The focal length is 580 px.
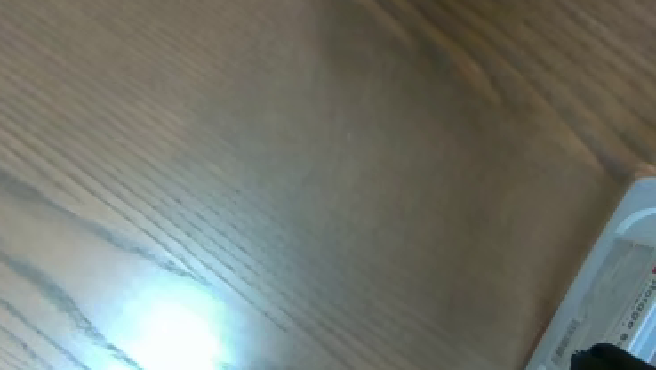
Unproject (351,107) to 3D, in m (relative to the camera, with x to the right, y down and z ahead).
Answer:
(0.013, -0.045, 0.338)

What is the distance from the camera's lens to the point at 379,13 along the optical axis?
1.101ft

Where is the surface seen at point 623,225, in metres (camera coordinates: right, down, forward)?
(0.168, 0.023, 0.338)

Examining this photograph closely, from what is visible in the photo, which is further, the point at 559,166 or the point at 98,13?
the point at 559,166

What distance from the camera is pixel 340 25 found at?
13.17 inches

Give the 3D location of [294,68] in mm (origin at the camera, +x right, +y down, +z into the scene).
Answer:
(-20, -68, 334)

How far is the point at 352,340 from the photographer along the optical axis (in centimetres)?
34.7

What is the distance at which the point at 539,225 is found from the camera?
34.9 centimetres

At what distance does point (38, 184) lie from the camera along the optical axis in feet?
1.080

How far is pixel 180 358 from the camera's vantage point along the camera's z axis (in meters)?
0.341

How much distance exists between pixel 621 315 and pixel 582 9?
176mm

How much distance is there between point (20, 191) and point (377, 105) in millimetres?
215

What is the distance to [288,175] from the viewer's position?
1.109 ft

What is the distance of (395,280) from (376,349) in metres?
0.043

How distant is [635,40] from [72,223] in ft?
1.145

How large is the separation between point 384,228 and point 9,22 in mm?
250

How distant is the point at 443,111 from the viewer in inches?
13.45

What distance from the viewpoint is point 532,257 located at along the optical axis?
1.149ft

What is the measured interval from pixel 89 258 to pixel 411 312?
0.193 m
